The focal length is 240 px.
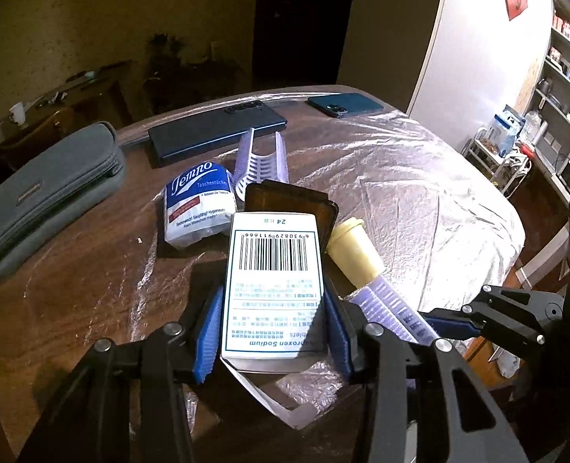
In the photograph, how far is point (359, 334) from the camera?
7.8cm

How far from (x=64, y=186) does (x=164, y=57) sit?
158.0cm

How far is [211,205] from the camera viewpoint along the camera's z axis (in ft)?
0.49

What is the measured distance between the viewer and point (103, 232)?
159 mm

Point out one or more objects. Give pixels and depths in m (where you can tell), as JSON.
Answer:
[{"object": "Tempo tissue pack", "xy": [199, 202], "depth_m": 0.152}, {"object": "white medicine box", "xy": [274, 284], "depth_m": 0.105}, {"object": "grey zip pouch", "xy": [51, 194]}, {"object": "wooden table", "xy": [77, 284], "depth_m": 0.128}]

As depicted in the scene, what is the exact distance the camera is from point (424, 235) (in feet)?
0.66

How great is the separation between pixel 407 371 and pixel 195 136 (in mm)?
257

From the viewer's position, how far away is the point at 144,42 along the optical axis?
974 millimetres

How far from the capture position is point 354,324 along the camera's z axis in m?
0.08

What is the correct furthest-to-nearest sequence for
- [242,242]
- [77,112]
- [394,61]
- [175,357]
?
[77,112]
[394,61]
[242,242]
[175,357]

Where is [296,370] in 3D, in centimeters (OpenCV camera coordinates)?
(0.6, 6.3, 9.7)

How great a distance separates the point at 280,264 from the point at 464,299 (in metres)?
0.17

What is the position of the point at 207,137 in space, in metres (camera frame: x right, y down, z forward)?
(-0.079, -0.097, 0.228)

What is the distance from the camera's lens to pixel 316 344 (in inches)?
3.66

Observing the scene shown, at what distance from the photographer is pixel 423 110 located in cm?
58.3

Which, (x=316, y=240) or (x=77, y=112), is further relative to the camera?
(x=77, y=112)

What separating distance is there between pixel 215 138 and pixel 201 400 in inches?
8.98

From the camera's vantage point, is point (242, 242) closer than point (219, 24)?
Yes
